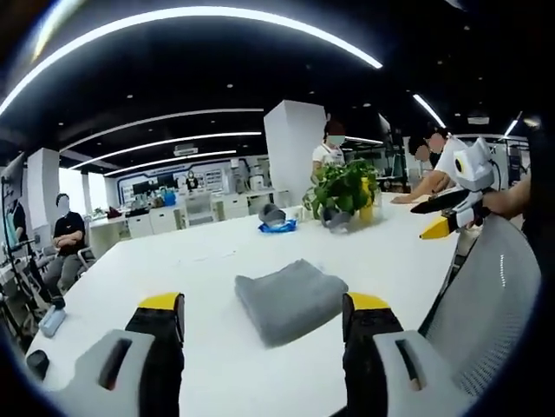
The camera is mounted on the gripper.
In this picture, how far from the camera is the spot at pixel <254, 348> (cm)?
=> ~22.6 cm
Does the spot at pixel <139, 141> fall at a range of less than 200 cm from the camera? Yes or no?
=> no
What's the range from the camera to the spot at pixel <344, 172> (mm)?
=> ~768 mm
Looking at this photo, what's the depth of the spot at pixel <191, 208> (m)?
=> ~2.818 m
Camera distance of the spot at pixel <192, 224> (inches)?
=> ~106.6 in
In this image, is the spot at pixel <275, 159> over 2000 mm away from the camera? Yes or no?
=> yes
